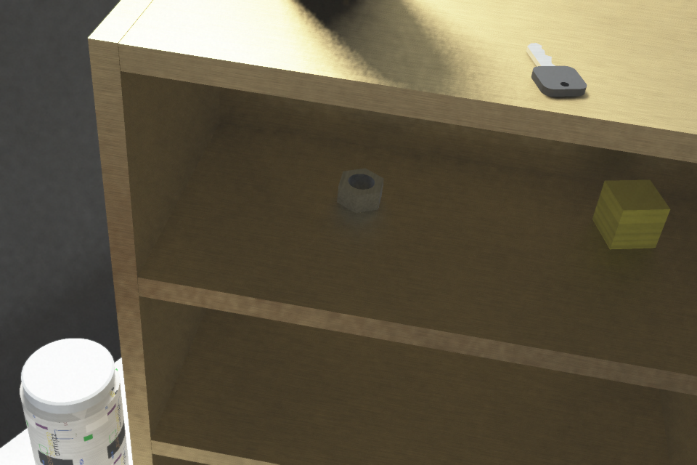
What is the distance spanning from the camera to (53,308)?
3.449 feet

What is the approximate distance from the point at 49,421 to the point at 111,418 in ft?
0.185

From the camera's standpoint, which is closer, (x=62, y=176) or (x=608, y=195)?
(x=608, y=195)

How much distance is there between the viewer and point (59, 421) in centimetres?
77.1

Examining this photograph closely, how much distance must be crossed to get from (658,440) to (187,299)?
1.103 ft

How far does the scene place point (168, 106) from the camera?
489 millimetres

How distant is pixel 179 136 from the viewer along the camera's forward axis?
520 mm

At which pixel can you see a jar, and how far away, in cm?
(74, 405), 76.6 cm

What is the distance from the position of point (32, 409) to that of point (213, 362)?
241 millimetres

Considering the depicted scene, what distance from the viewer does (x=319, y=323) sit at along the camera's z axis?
19.07 inches

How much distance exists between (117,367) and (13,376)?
14.2 cm

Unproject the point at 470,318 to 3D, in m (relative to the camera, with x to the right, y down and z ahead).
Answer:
(0.066, 0.046, 0.482)

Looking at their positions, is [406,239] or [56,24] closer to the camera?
[406,239]

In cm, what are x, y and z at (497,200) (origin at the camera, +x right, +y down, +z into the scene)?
(9.4, -2.0, 56.9)

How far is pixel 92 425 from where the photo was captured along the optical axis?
0.787 metres

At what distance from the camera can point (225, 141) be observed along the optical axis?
1.951 ft

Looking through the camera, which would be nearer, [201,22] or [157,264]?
[201,22]

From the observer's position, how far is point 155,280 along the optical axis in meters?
0.485
